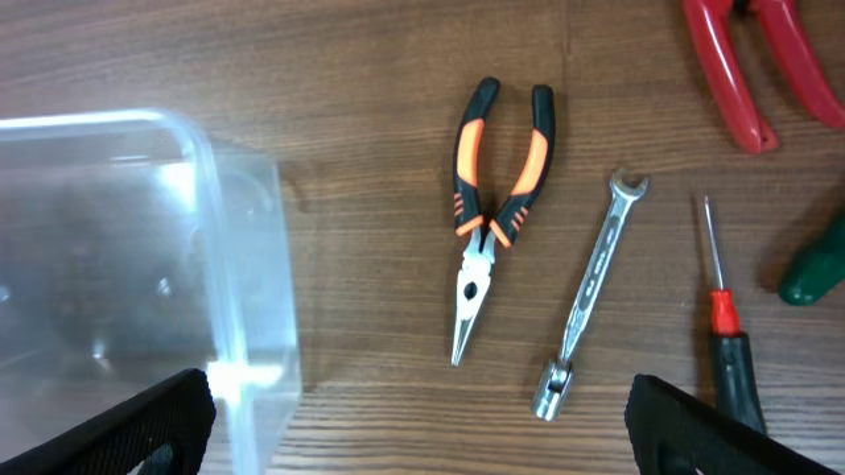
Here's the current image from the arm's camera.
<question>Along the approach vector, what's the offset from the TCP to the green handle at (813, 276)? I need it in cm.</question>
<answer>11.3 cm.</answer>
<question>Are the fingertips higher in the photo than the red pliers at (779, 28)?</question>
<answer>No.</answer>
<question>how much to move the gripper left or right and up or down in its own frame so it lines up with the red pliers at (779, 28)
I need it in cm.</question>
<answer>Right 18.3 cm, then up 7.8 cm.</answer>
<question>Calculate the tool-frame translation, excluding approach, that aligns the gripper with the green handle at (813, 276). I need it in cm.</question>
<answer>Right 19.6 cm, then down 3.4 cm.</answer>
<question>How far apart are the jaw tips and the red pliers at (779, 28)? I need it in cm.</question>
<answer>26.1 cm.</answer>
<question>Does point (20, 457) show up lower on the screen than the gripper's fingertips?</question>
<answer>Yes.</answer>
